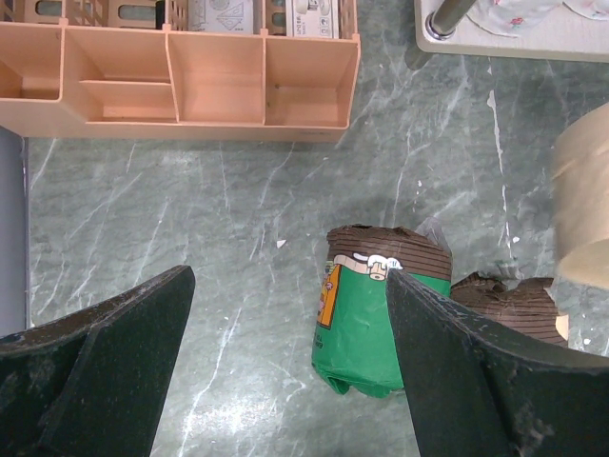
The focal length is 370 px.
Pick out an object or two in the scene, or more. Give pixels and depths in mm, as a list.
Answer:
- orange slotted file organizer [181,76]: 349 mm

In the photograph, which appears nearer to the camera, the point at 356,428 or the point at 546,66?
the point at 356,428

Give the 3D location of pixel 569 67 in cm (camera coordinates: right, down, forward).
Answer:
(32.4, -20.0, 44.9)

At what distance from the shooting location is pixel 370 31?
422mm

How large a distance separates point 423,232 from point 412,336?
26.0 cm

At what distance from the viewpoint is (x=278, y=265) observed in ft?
1.274

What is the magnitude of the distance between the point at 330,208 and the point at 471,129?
0.625ft

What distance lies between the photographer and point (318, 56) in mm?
346

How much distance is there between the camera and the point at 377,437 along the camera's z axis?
1.265 ft

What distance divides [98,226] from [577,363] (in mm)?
399

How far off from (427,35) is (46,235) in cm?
42.2

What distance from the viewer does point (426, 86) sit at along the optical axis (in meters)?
0.425

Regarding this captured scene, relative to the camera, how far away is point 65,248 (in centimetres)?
36.5

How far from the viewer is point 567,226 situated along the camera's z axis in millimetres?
274

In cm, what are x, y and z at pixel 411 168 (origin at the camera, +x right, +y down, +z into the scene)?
(12.0, -6.9, 41.4)

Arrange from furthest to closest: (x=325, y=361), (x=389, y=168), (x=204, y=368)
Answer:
(x=389, y=168), (x=204, y=368), (x=325, y=361)

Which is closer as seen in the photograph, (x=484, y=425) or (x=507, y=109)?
(x=484, y=425)

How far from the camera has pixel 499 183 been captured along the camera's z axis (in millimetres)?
425
